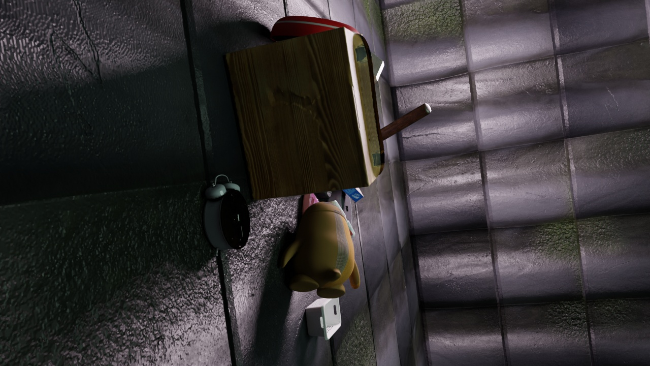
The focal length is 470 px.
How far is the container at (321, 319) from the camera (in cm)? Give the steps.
Edge pixels: (326, 298), (326, 340)
True size: about 9.9 cm
Apparent size = 340 - 298 = 42 px
Distance = focal length * true size / apparent size = 470 * 9.9 / 42 = 110.8 cm
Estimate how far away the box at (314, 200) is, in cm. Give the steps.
Edge pixels: (301, 209), (355, 233)
True size: about 15.0 cm
Apparent size = sqrt((355 - 301)^2 + (233 - 209)^2) = 59 px
Distance = focal length * true size / apparent size = 470 * 15.0 / 59 = 119.5 cm
